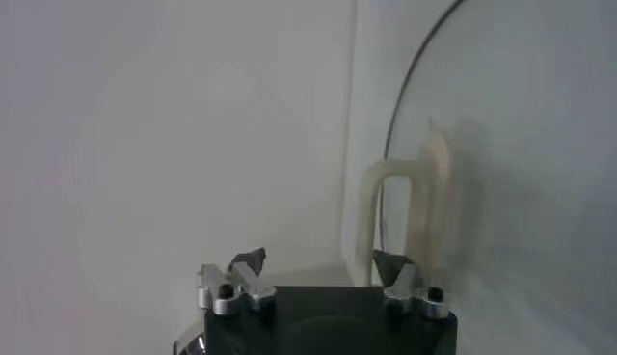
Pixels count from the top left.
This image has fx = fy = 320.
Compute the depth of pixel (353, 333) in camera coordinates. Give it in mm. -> Roughly 133mm.
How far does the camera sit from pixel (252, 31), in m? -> Roughly 0.429m.
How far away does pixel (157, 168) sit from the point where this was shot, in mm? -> Roughly 475mm.
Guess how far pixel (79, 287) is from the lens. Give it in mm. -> Roughly 522mm.
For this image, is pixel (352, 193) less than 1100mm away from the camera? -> Yes.
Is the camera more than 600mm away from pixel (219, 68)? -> No.
